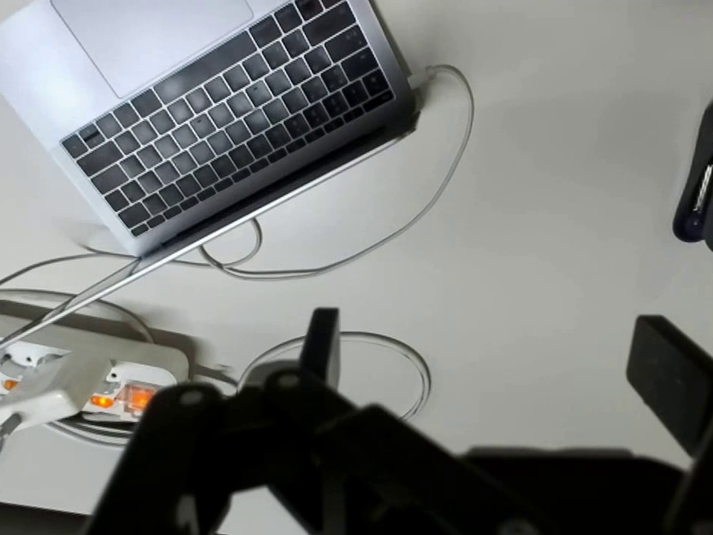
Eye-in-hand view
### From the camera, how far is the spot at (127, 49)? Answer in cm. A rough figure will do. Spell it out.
Forty-six centimetres

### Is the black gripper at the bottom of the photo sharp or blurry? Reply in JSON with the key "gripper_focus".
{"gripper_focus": "blurry"}

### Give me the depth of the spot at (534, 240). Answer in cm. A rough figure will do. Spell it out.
Fifty-two centimetres

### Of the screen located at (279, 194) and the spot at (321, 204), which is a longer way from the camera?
The spot at (321, 204)

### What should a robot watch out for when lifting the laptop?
The cable plugged into its side

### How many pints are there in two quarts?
Four pints

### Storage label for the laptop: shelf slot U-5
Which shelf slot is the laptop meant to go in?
Slot U-5

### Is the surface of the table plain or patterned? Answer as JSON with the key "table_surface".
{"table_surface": "plain"}

